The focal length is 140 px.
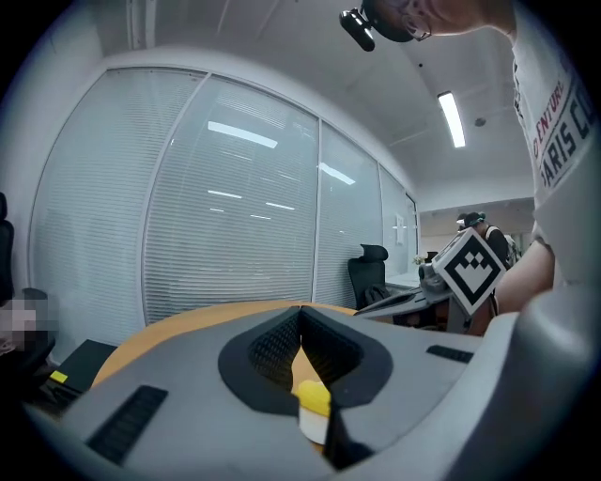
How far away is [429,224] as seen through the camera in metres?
3.020

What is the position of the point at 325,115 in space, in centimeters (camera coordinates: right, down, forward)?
(27.3, -132.6, 122.7)

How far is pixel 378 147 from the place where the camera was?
1.868m

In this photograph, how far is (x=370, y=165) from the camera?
1628 millimetres

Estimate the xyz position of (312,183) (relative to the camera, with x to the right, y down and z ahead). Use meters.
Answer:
(0.097, -0.433, 1.077)

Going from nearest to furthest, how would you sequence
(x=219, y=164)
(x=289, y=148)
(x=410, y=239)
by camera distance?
(x=219, y=164) < (x=289, y=148) < (x=410, y=239)

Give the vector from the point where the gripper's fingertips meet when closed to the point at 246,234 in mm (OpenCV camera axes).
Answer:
(-322, -76, 691)

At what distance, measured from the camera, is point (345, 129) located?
4.575 ft

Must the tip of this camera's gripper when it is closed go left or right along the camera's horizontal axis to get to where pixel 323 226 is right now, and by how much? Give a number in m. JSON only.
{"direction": "right", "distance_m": 0.179}

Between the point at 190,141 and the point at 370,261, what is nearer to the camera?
the point at 190,141

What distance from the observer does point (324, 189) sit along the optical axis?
1141 mm

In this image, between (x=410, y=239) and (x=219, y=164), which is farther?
(x=410, y=239)

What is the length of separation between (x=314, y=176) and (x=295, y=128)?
18.15 inches

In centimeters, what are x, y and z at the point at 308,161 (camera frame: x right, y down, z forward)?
(7.0, -63.1, 107.2)

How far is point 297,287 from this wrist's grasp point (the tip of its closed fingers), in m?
0.900

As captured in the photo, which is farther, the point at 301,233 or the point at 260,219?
the point at 301,233

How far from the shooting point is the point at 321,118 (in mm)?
1180

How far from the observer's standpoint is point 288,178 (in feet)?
3.175

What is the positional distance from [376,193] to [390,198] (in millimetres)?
456

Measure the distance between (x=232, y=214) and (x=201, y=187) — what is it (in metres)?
0.236

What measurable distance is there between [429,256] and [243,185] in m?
3.456

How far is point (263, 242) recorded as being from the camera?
33.58 inches

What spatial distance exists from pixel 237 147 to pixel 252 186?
0.283 metres

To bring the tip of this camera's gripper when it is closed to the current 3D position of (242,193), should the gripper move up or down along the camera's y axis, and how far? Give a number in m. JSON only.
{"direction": "up", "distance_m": 0.325}

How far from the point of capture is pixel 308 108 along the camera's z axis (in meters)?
1.091

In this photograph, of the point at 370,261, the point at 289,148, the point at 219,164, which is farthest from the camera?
the point at 370,261

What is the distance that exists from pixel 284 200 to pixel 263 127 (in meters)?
0.591
